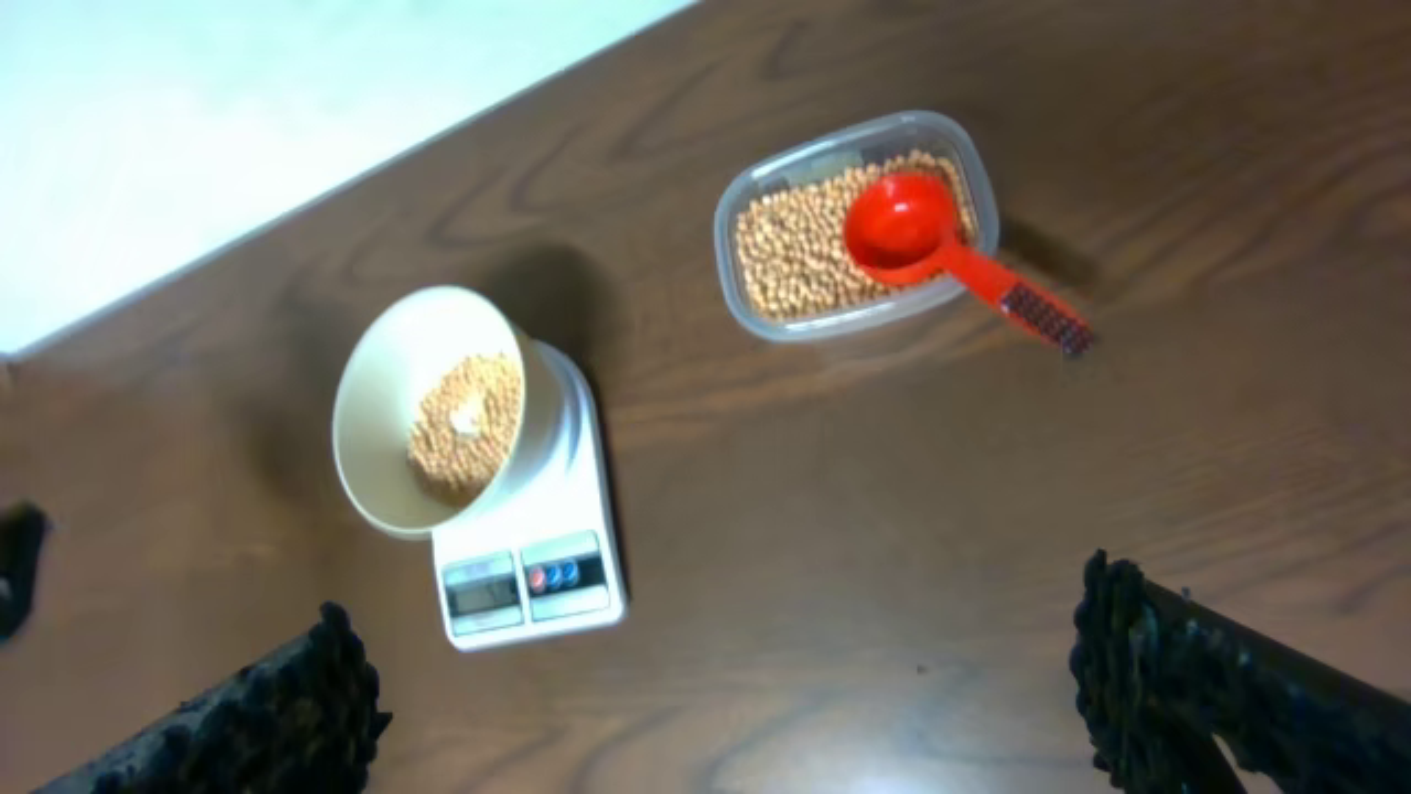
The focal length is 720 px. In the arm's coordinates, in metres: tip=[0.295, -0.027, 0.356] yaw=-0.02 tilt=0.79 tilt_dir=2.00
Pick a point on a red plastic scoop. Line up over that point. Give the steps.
Red plastic scoop: at (905, 241)
Spot straight below the gripper: (949, 608)
Gap right in the image ≈ -0.003 m
Gap up in the image ≈ 0.207 m
Image right, in the arm's axes = (cos(yaw), sin(yaw)) = (cos(-0.02), sin(-0.02)) = (1.000, -0.020)
Image up, in the arm's axes = (-sin(yaw), cos(yaw)) = (0.020, 1.000)
Move = gap right × image right + gap up × image up = -0.003 × (1.000, -0.020) + 0.207 × (0.020, 1.000) = (0.001, 0.207) m
Target = tip + move = (0.295, -0.027) + (0.001, 0.207) = (0.296, 0.180) m
Distance to move = √(0.001² + 0.207²) = 0.207 m
Lined up before the move (within 0.02 m)? 0.207 ≥ 0.02, so no
